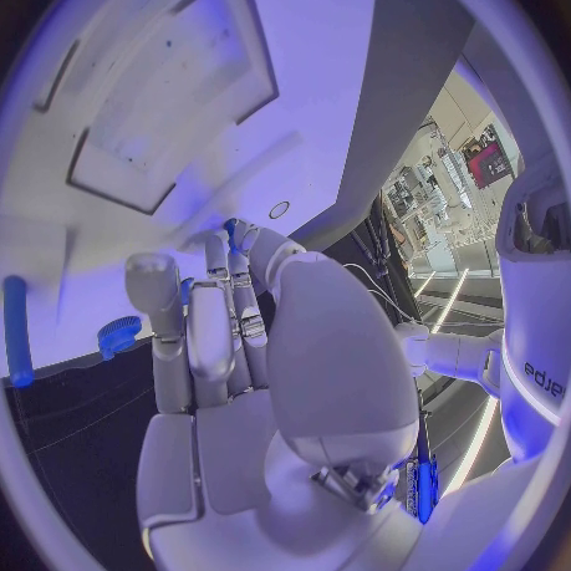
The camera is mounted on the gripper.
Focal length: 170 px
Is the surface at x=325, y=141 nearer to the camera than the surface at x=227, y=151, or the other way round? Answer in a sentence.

The surface at x=227, y=151 is in front.

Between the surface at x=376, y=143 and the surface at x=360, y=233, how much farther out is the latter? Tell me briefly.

51.3 centimeters more distance.

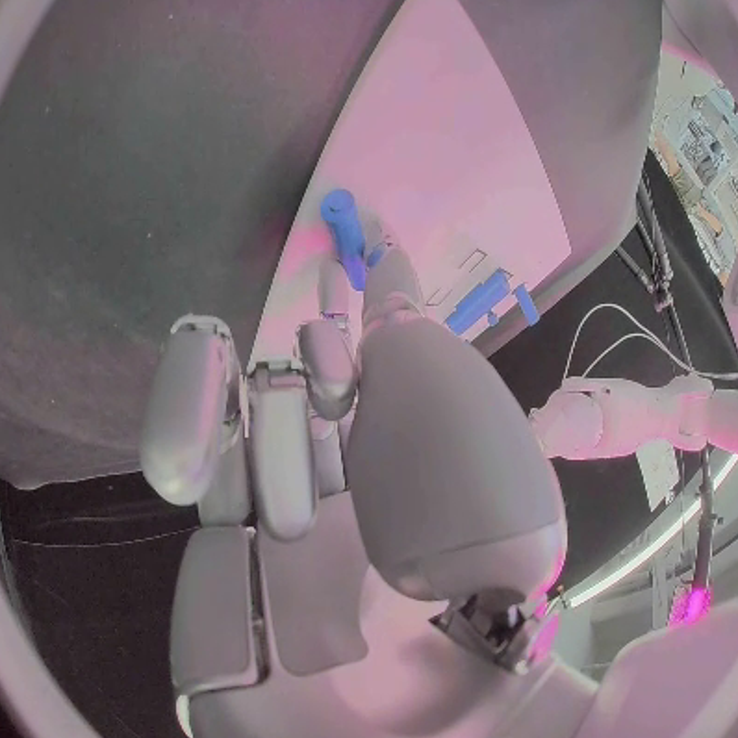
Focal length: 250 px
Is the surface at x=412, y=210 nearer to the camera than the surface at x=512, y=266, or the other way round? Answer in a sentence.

The surface at x=412, y=210 is in front.

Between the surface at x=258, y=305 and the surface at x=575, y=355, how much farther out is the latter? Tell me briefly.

46.1 centimeters more distance.

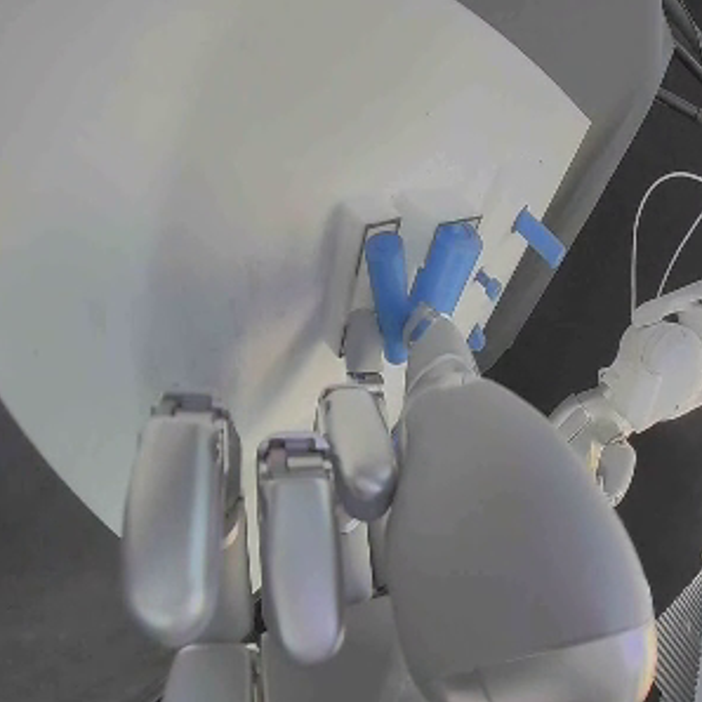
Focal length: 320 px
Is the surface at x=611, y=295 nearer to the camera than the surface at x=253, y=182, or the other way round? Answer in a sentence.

The surface at x=253, y=182 is in front.

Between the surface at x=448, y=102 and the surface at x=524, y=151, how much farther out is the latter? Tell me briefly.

6.3 centimeters more distance.

